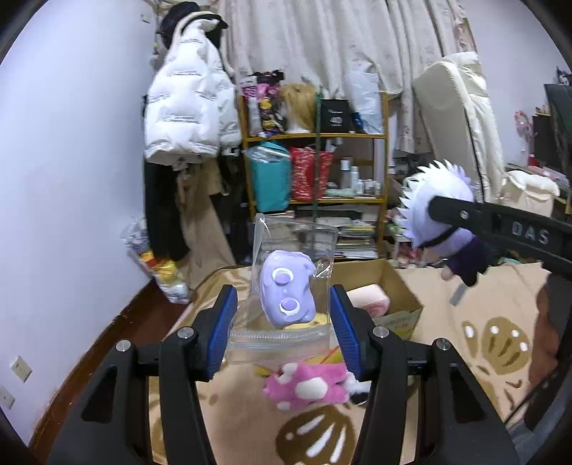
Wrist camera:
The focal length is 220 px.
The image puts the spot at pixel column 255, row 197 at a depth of 106.6 centimetres.
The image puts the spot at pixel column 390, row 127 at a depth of 108.8 centimetres.
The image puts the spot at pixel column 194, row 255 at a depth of 106.1 centimetres.
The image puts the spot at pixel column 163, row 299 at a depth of 111.9 centimetres.
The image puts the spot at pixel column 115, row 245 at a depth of 84.6 centimetres.
